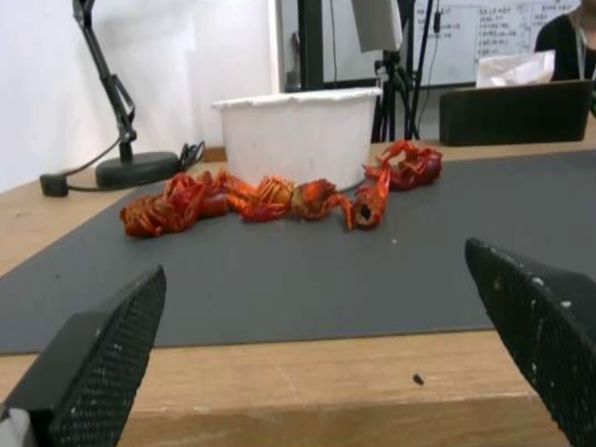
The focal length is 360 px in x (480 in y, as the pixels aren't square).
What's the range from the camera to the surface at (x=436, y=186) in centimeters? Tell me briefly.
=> I'd say 44.8 cm.
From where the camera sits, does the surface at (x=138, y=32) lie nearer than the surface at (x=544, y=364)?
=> No.
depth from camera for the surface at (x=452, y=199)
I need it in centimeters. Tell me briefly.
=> The camera is 39.6 cm from the surface at (x=452, y=199).
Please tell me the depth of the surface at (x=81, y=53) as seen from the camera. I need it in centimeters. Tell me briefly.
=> Approximately 72.9 cm.
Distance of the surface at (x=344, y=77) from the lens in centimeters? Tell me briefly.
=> I'd say 254.3 cm.
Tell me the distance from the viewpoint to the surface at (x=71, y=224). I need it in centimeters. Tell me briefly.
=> Maybe 41.7 cm.
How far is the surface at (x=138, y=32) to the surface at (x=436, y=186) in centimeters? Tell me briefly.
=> My estimate is 62.1 cm.
